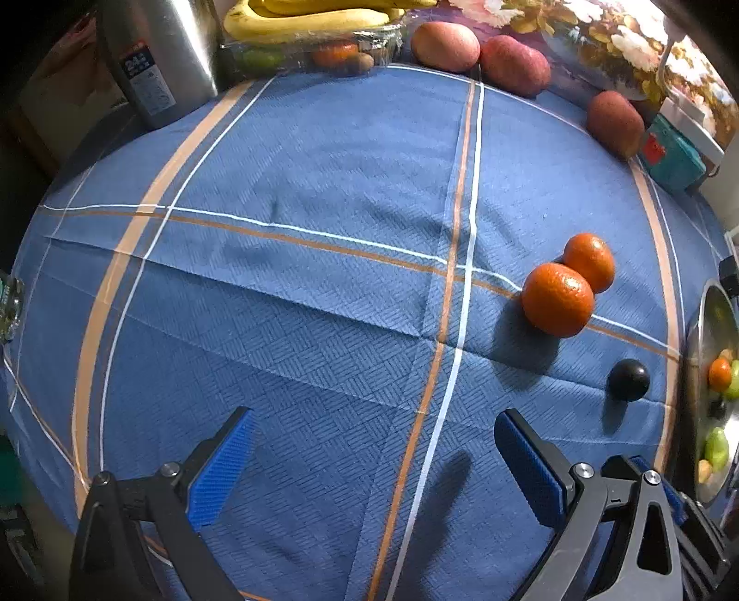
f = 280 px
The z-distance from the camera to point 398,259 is 14.4 centimeters.
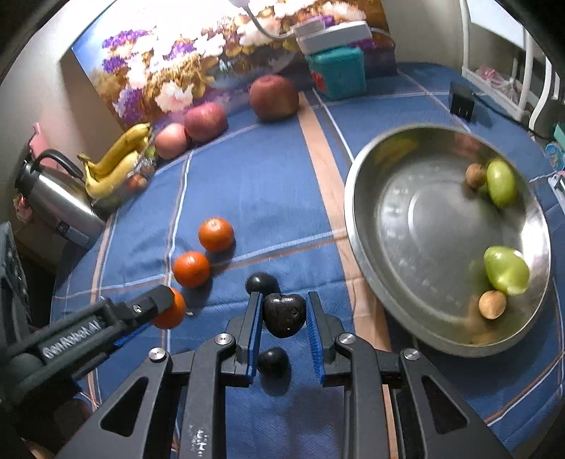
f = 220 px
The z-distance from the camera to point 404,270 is 16.1 centimeters.
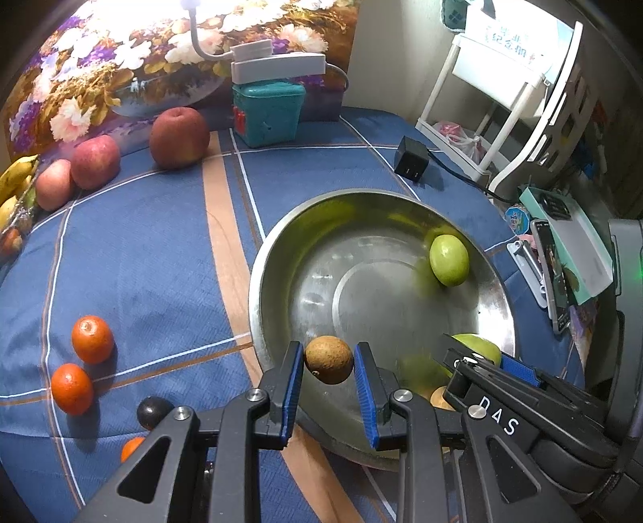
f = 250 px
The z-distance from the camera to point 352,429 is 13.8 centimeters.
